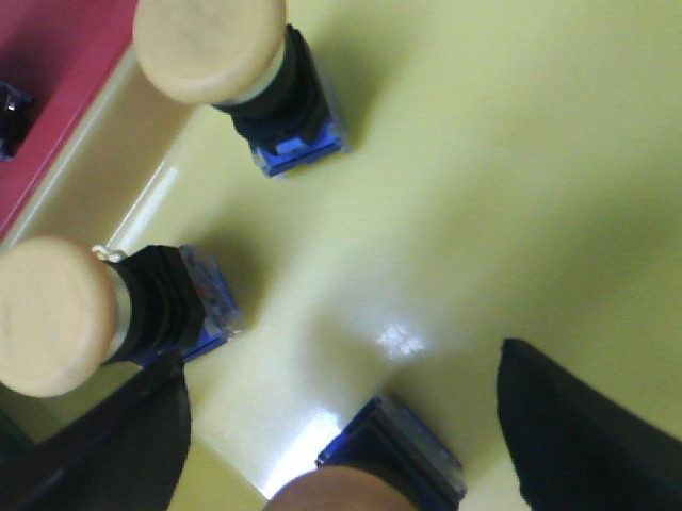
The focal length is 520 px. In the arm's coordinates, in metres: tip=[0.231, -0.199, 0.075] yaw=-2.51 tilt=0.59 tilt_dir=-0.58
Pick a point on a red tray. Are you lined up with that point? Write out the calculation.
Red tray: pixel (53, 54)
Where the gripper would land: (395, 371)
Error right in the image: about -0.140 m
Error up in the image: about 0.135 m
Image right, in the arm's axes = (cos(yaw), sin(yaw)) = (cos(-2.51), sin(-2.51)) = (-0.807, -0.590)
Image up, in the arm's axes = (-sin(yaw), cos(yaw)) = (0.590, -0.807)
Move = error right * image right + error up * image up = -0.140 * (-0.807, -0.590) + 0.135 * (0.590, -0.807) = (0.193, -0.026) m
New position = tip + move = (0.231, -0.199) + (0.193, -0.026) = (0.424, -0.225) m
Length of the move = sqrt(0.193^2 + (-0.026)^2) = 0.195 m
Lined up (within 0.02 m)? 0.195 >= 0.02, so no
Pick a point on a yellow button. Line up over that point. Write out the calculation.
Yellow button: pixel (341, 493)
Where the gripper would land: (395, 371)
Error right in the image: about 0.003 m
Error up in the image: about -0.017 m
Image right, in the arm's axes = (cos(yaw), sin(yaw)) = (cos(-2.51), sin(-2.51)) = (-0.807, -0.590)
Image up, in the arm's axes = (-sin(yaw), cos(yaw)) = (0.590, -0.807)
Move = error right * image right + error up * image up = 0.003 * (-0.807, -0.590) + (-0.017) * (0.590, -0.807) = (-0.012, 0.012) m
New position = tip + move = (0.231, -0.199) + (-0.012, 0.012) = (0.219, -0.187) m
Length of the move = sqrt((-0.012)^2 + 0.012^2) = 0.017 m
Lined up before the move (within 0.02 m)? 0.017 < 0.02, so yes
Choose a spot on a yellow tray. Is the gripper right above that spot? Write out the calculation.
Yellow tray: pixel (490, 160)
Where the gripper would land: (395, 371)
Error right in the image: about 0.037 m
Error up in the image: about 0.071 m
Image right, in the arm's axes = (cos(yaw), sin(yaw)) = (cos(-2.51), sin(-2.51)) = (-0.807, -0.590)
Image up, in the arm's axes = (-sin(yaw), cos(yaw)) = (0.590, -0.807)
Move = error right * image right + error up * image up = 0.037 * (-0.807, -0.590) + 0.071 * (0.590, -0.807) = (0.012, -0.079) m
New position = tip + move = (0.231, -0.199) + (0.012, -0.079) = (0.243, -0.278) m
Length of the move = sqrt(0.012^2 + (-0.079)^2) = 0.080 m
Lined up (within 0.02 m)? 0.080 >= 0.02, so no
